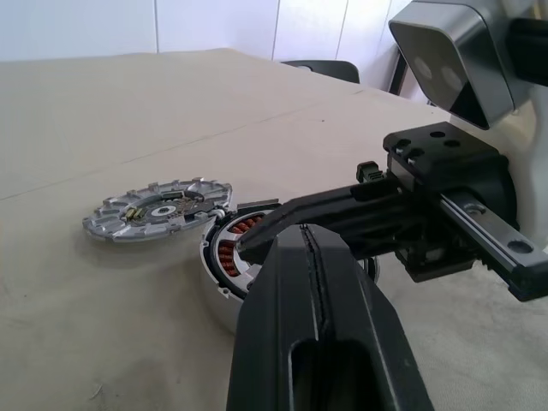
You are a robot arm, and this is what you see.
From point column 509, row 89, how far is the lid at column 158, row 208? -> About 18.5 cm.
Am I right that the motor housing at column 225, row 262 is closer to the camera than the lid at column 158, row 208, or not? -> yep
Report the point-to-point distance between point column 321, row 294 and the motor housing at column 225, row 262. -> Somewhere around 9.8 cm.
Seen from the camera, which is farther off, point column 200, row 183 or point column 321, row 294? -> The more distant is point column 200, row 183.
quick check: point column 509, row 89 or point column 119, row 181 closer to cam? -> Point column 509, row 89 is closer to the camera.
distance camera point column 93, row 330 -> Estimated at 14.4 cm.
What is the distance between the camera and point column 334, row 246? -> Approximately 8.0 cm.
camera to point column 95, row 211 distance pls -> Roughly 19.9 cm from the viewpoint.
